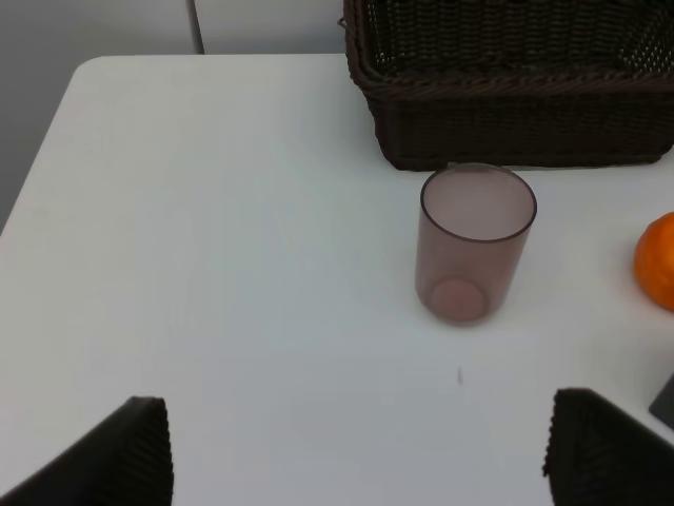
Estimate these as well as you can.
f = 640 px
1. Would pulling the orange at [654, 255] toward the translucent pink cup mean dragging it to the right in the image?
no
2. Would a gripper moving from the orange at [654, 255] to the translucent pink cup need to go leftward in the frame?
yes
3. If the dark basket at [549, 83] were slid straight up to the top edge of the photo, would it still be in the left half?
no
